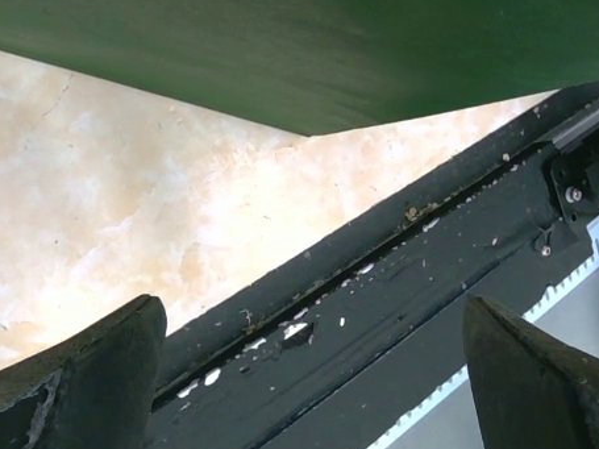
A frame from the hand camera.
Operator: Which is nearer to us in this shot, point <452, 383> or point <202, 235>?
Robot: Point <202, 235>
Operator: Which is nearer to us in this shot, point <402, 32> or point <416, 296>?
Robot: Point <402, 32>
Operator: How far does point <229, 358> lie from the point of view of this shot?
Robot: ~351 mm
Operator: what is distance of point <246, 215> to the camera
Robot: ~351 mm
